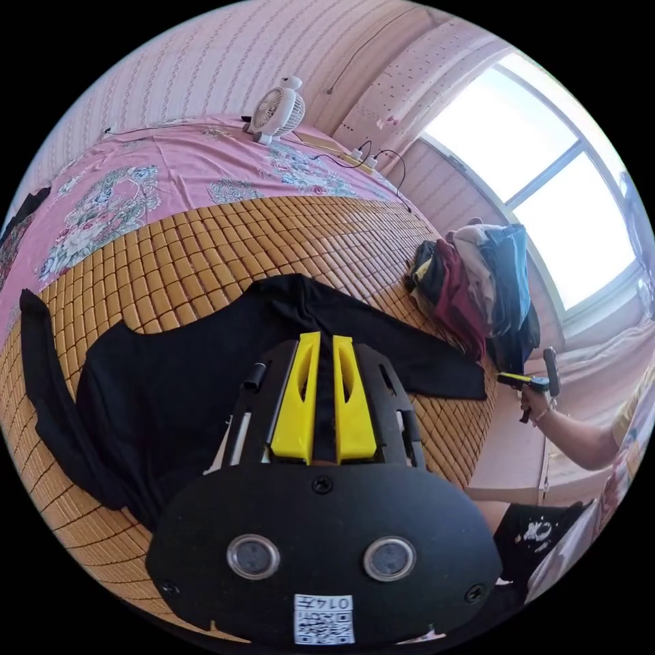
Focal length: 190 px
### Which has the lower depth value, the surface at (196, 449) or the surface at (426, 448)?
The surface at (196, 449)

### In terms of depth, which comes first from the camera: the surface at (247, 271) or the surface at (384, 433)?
The surface at (384, 433)

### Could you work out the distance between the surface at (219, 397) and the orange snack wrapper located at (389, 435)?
Orange snack wrapper not found

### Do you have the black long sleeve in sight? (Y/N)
Y

